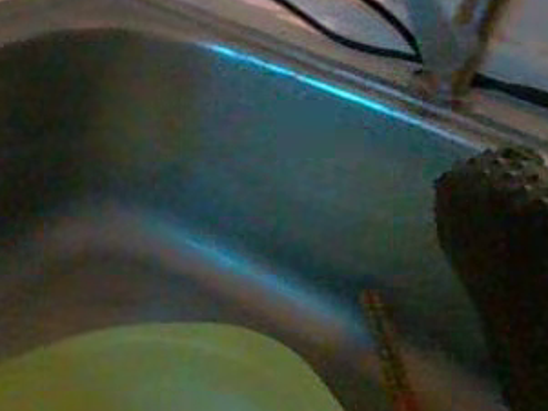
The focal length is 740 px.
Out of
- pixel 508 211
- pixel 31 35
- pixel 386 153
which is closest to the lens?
pixel 508 211

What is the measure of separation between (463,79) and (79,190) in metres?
0.27

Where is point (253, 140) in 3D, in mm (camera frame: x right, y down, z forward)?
(-15, -44, 502)

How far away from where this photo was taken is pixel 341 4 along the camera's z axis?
1.757ft

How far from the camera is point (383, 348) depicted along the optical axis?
514 mm

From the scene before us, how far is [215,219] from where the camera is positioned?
0.53 meters

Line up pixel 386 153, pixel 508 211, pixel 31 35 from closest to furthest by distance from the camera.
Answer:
pixel 508 211 → pixel 31 35 → pixel 386 153

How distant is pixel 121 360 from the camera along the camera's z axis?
44.9cm

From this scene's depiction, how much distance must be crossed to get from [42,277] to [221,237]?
13.1 cm

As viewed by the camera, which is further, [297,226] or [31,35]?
[297,226]

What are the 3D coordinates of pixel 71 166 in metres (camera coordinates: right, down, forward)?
(-0.140, -0.026, 0.491)

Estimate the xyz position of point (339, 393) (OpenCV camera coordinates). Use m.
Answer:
(0.039, 0.118, 0.490)

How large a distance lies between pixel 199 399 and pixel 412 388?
0.14 m

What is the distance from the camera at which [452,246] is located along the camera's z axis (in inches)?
3.99

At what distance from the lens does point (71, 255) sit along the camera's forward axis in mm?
506

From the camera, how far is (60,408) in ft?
1.33

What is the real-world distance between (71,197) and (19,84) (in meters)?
0.11

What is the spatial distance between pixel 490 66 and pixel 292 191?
0.17 metres

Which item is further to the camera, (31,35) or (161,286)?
(161,286)

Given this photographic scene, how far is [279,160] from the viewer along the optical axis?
0.50 m

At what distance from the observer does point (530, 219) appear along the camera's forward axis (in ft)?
0.29

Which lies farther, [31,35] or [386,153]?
[386,153]

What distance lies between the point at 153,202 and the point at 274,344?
0.429ft
